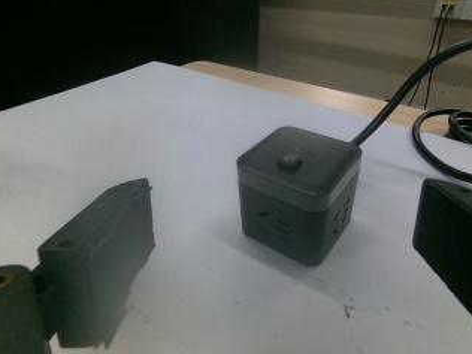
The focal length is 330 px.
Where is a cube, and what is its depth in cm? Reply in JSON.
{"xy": [299, 193], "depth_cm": 16.8}
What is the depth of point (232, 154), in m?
0.305
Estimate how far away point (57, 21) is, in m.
0.655
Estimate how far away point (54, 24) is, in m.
0.652
